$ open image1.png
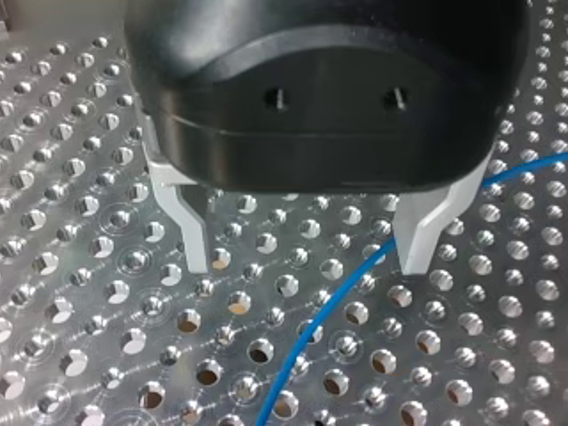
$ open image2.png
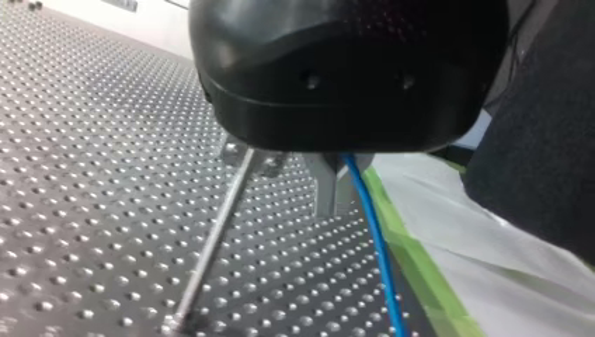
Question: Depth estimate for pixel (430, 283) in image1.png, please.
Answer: Around 0.216 m

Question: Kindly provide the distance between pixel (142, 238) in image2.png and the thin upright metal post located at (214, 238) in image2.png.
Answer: Around 0.095 m

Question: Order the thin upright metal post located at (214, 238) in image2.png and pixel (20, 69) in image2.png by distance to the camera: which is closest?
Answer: The thin upright metal post located at (214, 238) in image2.png

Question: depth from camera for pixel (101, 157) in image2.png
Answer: Around 0.362 m

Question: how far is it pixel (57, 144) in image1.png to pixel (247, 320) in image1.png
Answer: Around 0.111 m

